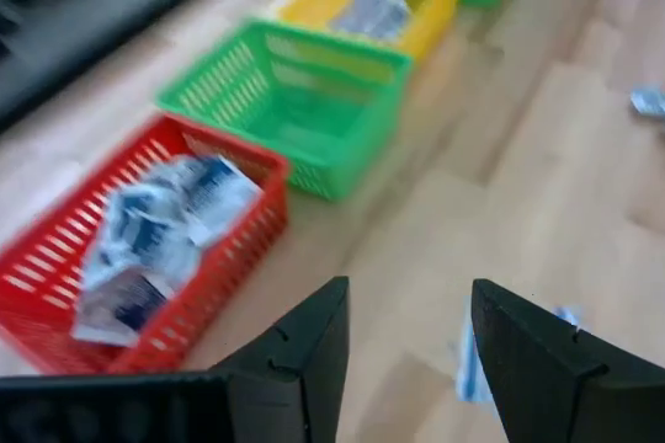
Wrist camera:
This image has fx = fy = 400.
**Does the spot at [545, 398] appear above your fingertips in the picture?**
No.

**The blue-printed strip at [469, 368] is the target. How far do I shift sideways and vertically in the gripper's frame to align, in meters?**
You'd move 0.039 meters right and 0.090 meters down.

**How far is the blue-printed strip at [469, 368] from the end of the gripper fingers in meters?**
I'd put it at 0.125 meters.

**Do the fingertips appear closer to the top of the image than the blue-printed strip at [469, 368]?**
Yes.

